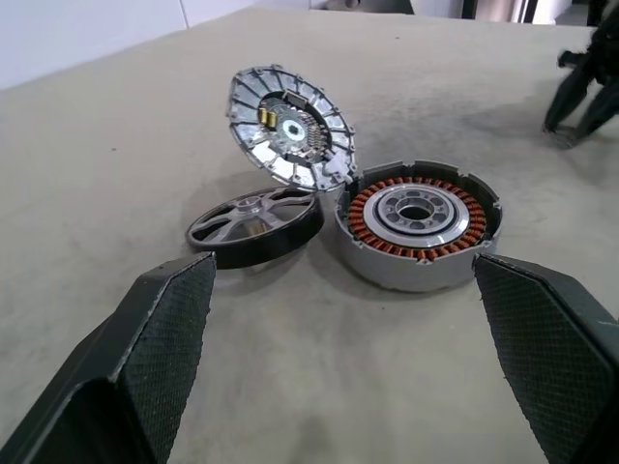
point (304, 181) depth from viewpoint	21 centimetres.
point (12, 77) depth from viewpoint	54 centimetres.
point (500, 264) depth from viewpoint	9 centimetres.
point (599, 111) depth from viewpoint	27 centimetres.
point (322, 188) depth from viewpoint	22 centimetres.
point (221, 247) depth from viewpoint	19 centimetres.
point (468, 198) observed depth	22 centimetres.
point (599, 111) to point (12, 77) straight line	70 centimetres.
